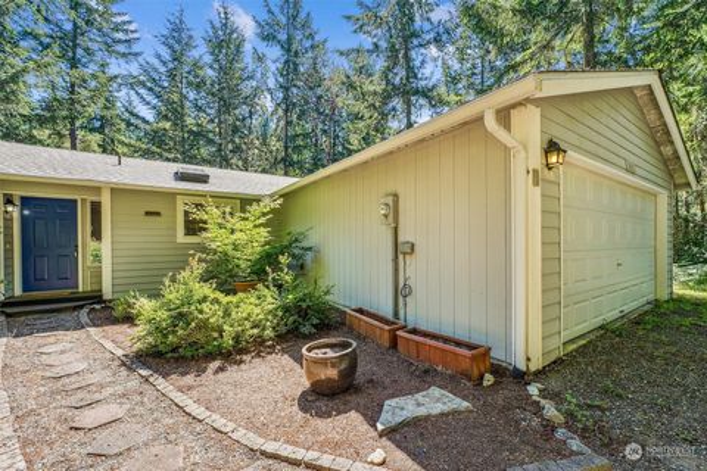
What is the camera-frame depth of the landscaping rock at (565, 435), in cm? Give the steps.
Opposite edges: (554, 430), (577, 439)
Real span across the view: about 16.8 cm
Span in the image = sqrt((577 - 554)^2 + (439 - 430)^2) = 25 px
Focal length: about 330 px
Depth = focal length * real span / span in the image = 330 * 16.8 / 25 = 221.8 cm
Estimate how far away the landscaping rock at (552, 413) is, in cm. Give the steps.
Opposite edges: (542, 408), (564, 422)
Real span across the view: about 19.6 cm
Span in the image = sqrt((564 - 542)^2 + (422 - 408)^2) = 26 px
Depth = focal length * real span / span in the image = 330 * 19.6 / 26 = 248.8 cm
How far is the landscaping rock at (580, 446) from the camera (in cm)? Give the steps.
Opposite edges: (566, 440), (590, 453)
Real span across the view: about 17.2 cm
Span in the image = sqrt((590 - 566)^2 + (453 - 440)^2) = 27 px
Depth = focal length * real span / span in the image = 330 * 17.2 / 27 = 210.2 cm
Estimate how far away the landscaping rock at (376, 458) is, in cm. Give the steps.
Opposite edges: (366, 457), (387, 457)
Real span across the view: about 12.3 cm
Span in the image = 387 - 366 = 21 px
Depth = focal length * real span / span in the image = 330 * 12.3 / 21 = 193.3 cm
